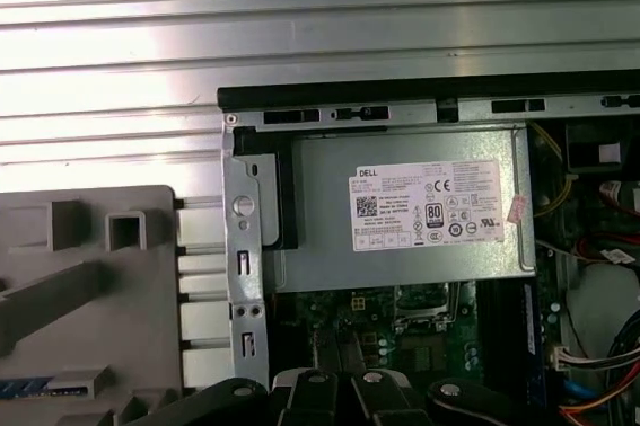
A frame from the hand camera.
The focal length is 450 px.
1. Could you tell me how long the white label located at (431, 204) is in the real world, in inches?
3.1
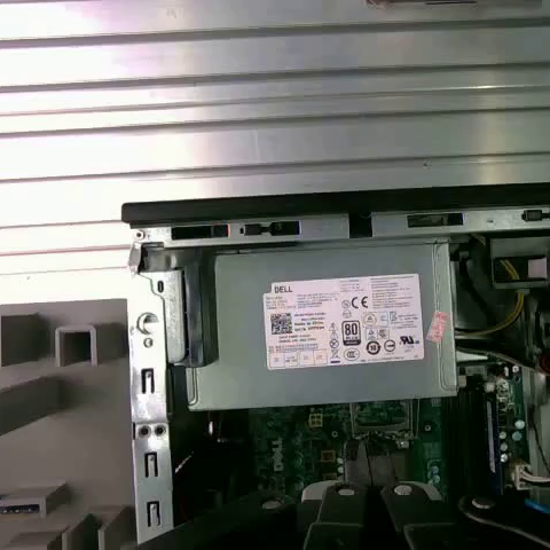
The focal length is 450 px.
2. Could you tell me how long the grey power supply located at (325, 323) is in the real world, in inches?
4.5
